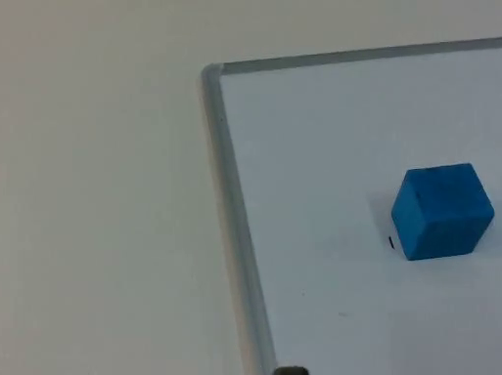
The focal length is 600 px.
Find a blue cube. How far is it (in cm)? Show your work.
Position in the image: (442, 211)
Opposite edges: (391, 217), (491, 205)
Span in the image = √((491 - 391)² + (217 - 205)²) = 101 px
True span ≈ 7.4 cm
Depth = focal length · true span / span in the image = 600 · 7.4 / 101 = 44.0 cm
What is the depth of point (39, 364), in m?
0.403
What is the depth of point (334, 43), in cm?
62.2
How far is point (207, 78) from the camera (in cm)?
58.4
